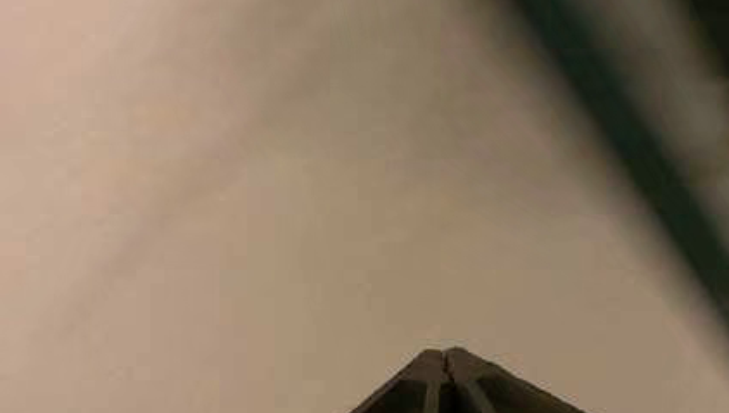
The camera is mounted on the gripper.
<question>With the spot at <234, 6> as zero, what's the depth of the spot at <714, 368>? Answer in mm.</question>
<answer>55 millimetres</answer>
<question>In terms of depth, which comes first from the camera: the spot at <31, 102> or the spot at <85, 327>?</question>
<answer>The spot at <31, 102></answer>
<question>Of the two, the spot at <500, 285> and the spot at <82, 45>, which is closest to the camera?</question>
<answer>The spot at <82, 45></answer>
<question>How much distance lies between the spot at <234, 6> and the spot at <85, 327>, point to point? Answer in mm.</question>
<answer>129 millimetres</answer>
